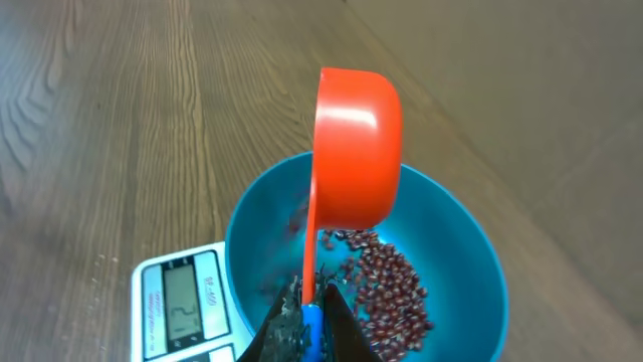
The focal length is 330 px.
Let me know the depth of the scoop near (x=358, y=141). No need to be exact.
9 cm

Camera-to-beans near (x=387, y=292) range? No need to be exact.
24 cm

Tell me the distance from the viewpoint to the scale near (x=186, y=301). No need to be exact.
23 cm

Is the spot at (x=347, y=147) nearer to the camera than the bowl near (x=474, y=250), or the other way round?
the spot at (x=347, y=147)

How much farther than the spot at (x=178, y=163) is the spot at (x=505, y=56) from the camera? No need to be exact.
8 cm

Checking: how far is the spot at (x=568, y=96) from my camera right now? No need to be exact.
36 cm

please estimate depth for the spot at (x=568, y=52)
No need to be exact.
35 cm

